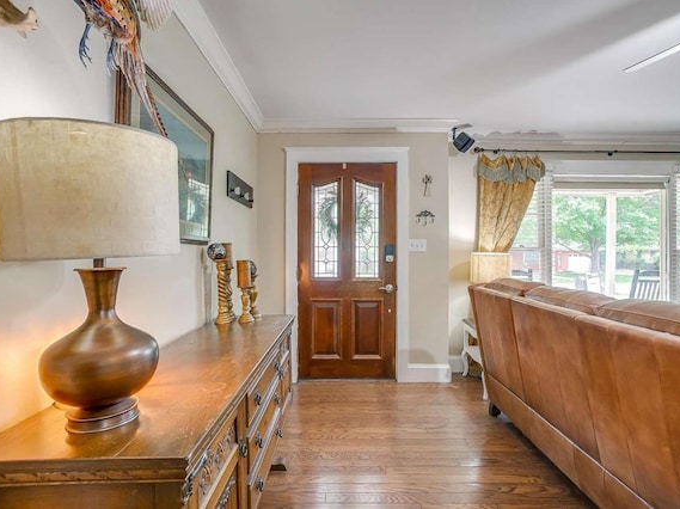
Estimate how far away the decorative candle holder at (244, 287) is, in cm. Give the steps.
Opposite edges: (243, 259), (246, 323)
Real size ≈ 36.7 cm
Size in the image = √((246 − 243)² + (323 − 259)²) = 64 px
Focal length ≈ 360 px
Depth = focal length × real size / size in the image = 360 × 36.7 / 64 = 206.4 cm
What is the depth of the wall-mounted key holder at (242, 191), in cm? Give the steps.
Opposite edges: (227, 171), (252, 207)
Real size ≈ 32.5 cm
Size in the image = √((252 − 227)² + (207 − 171)²) = 44 px
Depth = focal length × real size / size in the image = 360 × 32.5 / 44 = 265.9 cm
